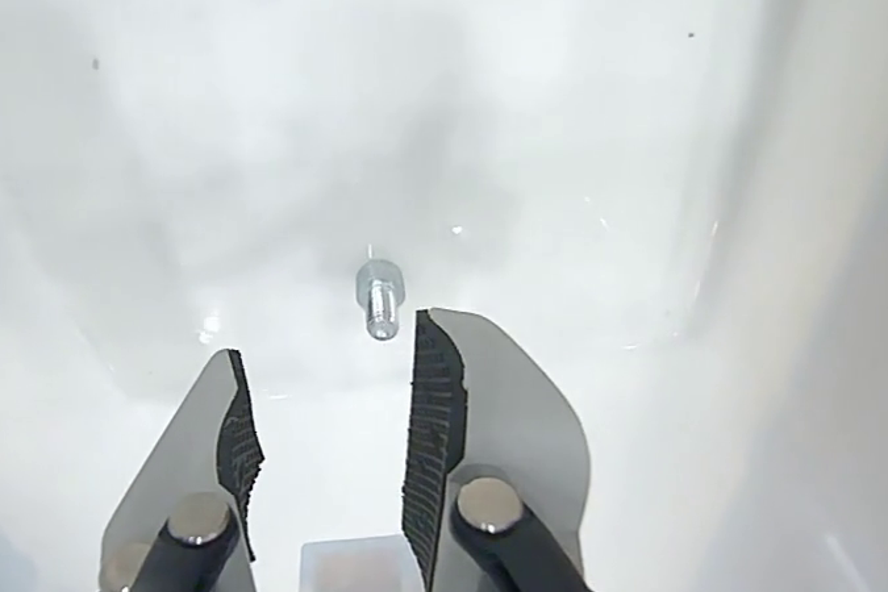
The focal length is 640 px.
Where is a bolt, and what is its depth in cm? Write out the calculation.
Position in the image: (379, 296)
Endpoints: (380, 259), (380, 341)
Span in the image = 341 - 259 = 82 px
Actual span ≈ 2.1 cm
Depth = focal length × actual span / span in the image = 640 × 2.1 / 82 = 16.4 cm
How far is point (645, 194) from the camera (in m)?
0.150
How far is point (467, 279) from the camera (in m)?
0.167
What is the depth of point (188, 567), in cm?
8.1
